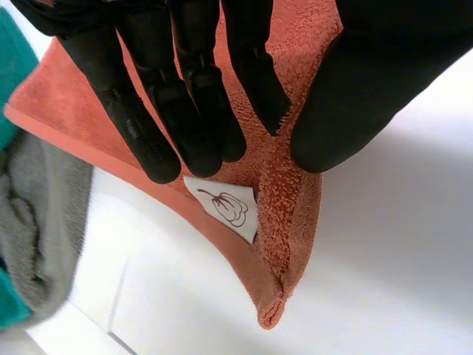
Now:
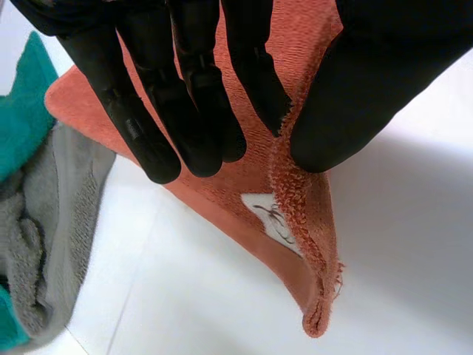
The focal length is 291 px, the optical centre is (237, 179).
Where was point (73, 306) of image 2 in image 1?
[73, 277]
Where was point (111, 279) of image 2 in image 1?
[110, 247]
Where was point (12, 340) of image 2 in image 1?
[13, 316]
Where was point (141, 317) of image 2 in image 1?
[142, 278]
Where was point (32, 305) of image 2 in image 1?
[32, 279]
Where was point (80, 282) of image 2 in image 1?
[78, 253]
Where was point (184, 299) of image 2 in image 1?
[183, 255]
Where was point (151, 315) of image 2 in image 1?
[151, 275]
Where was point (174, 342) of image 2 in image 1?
[177, 297]
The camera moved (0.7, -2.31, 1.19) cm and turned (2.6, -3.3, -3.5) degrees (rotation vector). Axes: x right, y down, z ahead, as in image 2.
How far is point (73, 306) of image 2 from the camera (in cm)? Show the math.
Same point in image 1: (73, 277)
Lens distortion: small
With the camera's turn undone = (73, 277) rotated by (-2.6, 3.3, 3.5) degrees = (86, 279)
Parallax in y = 279 − 306 = -27 px
Pixels from centre = 279 − 179 = 100 px
Depth = (focal length × move down − pixels from centre × move ahead) ÷ parallax = (291 × (-2.31) − 100 × 1.19) ÷ (-27) = (-672.21 − 119) ÷ (-27) = -791.21 ÷ (-27) = 29.3 cm
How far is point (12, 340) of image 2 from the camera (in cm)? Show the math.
Same point in image 1: (13, 316)
Lens distortion: small
With the camera's turn undone = (13, 316) rotated by (-2.6, 3.3, 3.5) degrees = (26, 313)
Parallax in y = 313 − 340 = -27 px
Pixels from centre = 313 − 179 = 134 px
Depth = (focal length × move down − pixels from centre × move ahead) ÷ parallax = (291 × (-2.31) − 134 × 1.19) ÷ (-27) = (-672.21 − 159.46) ÷ (-27) = -831.67 ÷ (-27) = 30.8 cm
